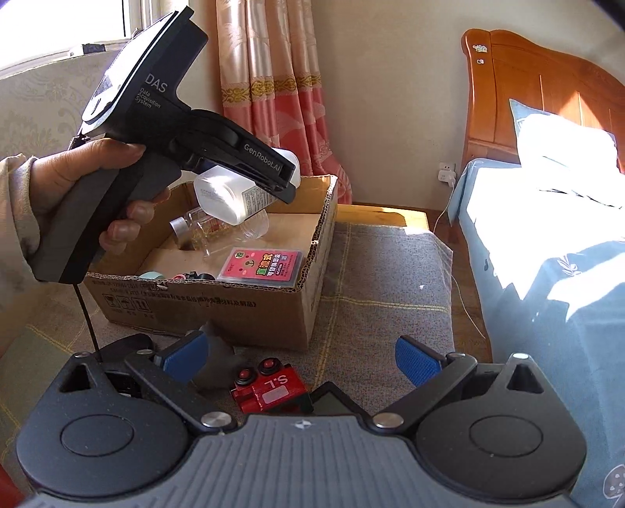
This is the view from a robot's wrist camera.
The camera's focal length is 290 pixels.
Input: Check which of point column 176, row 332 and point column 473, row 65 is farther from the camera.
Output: point column 473, row 65
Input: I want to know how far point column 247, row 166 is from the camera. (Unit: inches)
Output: 7.0 inches
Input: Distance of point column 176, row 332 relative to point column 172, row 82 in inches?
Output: 9.1 inches
